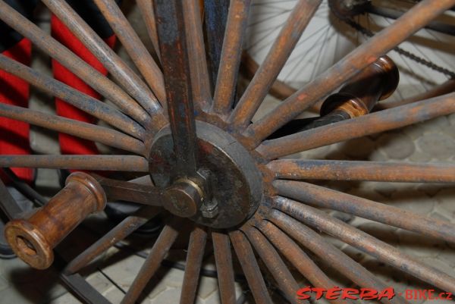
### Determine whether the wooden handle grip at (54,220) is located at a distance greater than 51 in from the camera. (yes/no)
no

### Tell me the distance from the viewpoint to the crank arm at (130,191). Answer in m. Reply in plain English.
The distance between the lens and the crank arm at (130,191) is 0.852 m.

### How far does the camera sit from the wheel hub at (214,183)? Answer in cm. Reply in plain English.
The distance from the camera to the wheel hub at (214,183) is 84.3 cm.

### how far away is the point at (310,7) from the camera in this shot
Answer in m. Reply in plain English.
The depth of the point at (310,7) is 0.761 m.

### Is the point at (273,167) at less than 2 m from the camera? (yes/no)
yes

